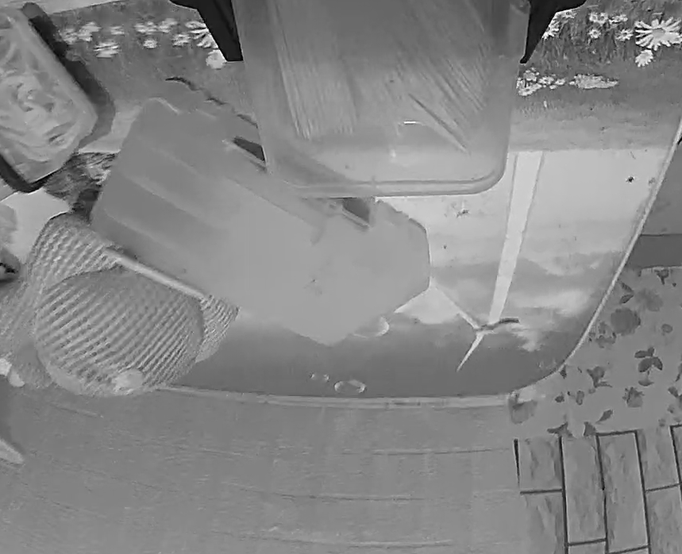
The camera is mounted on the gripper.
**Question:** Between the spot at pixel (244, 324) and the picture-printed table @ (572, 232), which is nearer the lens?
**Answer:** The picture-printed table @ (572, 232)

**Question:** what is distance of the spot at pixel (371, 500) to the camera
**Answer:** 0.679m

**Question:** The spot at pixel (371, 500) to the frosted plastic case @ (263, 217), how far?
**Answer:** 0.644m

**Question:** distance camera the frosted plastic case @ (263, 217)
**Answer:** 0.146m

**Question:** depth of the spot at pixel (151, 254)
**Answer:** 0.166m

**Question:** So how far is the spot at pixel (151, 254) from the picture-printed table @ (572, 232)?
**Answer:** 0.166m

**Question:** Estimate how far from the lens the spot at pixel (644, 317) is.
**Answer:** 0.826m

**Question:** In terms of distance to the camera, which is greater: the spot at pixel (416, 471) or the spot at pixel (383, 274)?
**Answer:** The spot at pixel (416, 471)

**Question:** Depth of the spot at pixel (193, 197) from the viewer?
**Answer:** 0.142m

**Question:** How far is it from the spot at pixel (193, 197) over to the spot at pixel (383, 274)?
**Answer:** 0.067m

